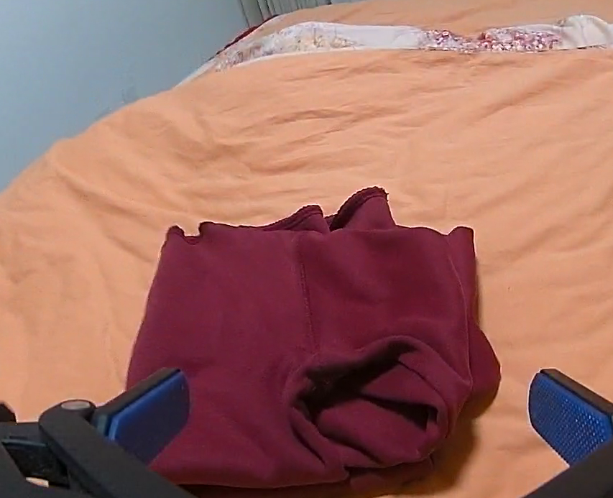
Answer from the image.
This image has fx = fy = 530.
> How far from the camera would you say the point at (127,214) is (mm)?
approx. 640 mm
> Please verify whether the lens is less than 200 mm from the point at (300,303). (yes/no)
no
> distance camera the point at (44,110)
(Unit: mm)
approx. 1795 mm
> How far off is the point at (563,183) from whoever took this picture (mm)?
approx. 457 mm
> Ranking the point at (535,113) and the point at (601,223) by distance from the camera, which comes out farther?
the point at (535,113)
